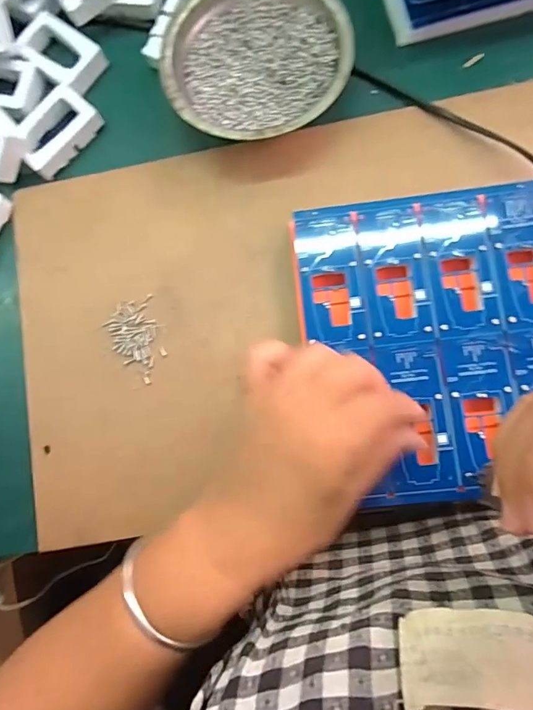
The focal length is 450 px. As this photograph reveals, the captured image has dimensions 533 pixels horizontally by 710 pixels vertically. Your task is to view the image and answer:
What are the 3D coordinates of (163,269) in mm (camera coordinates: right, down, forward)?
(-73, -61, 322)

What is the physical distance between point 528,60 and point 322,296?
0.761 ft

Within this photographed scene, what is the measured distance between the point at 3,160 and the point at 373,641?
0.376 meters

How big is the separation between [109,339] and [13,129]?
0.556 ft

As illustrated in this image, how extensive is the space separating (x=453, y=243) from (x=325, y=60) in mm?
155

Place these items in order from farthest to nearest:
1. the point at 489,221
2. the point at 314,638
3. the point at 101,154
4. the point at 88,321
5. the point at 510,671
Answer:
1. the point at 101,154
2. the point at 88,321
3. the point at 489,221
4. the point at 314,638
5. the point at 510,671

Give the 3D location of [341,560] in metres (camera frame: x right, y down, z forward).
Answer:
(0.046, 0.127, 0.280)

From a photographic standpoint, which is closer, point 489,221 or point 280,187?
point 489,221

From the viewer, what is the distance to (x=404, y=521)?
11.85 inches

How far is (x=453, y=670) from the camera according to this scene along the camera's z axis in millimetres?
164

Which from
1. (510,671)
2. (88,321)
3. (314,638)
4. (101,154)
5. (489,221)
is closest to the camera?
(510,671)

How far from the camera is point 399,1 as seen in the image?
325mm

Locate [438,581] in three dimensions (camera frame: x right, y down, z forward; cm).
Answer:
(8.4, 11.0, 21.9)

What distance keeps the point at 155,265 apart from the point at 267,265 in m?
0.080

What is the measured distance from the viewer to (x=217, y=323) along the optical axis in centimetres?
31.2

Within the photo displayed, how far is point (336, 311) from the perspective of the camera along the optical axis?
288 millimetres

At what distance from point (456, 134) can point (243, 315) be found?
7.78 inches

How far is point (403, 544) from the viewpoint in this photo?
0.279 metres

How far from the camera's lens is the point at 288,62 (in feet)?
1.038

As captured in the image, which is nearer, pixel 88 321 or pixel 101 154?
pixel 88 321

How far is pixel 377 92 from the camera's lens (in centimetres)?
32.9

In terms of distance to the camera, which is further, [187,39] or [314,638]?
[187,39]

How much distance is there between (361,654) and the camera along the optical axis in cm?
17.9
